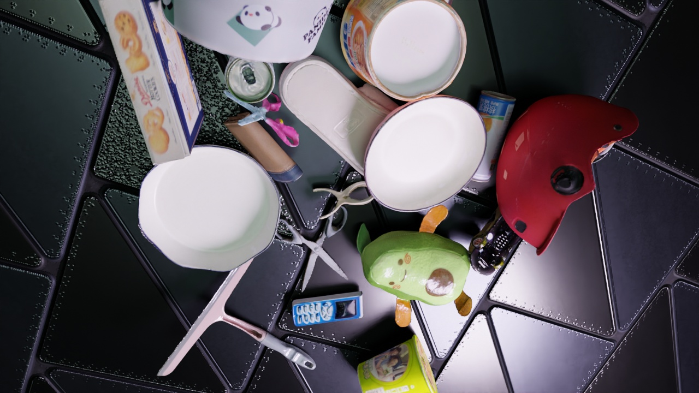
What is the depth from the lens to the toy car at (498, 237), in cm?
84.5
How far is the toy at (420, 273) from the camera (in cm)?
83.9
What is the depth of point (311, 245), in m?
0.82
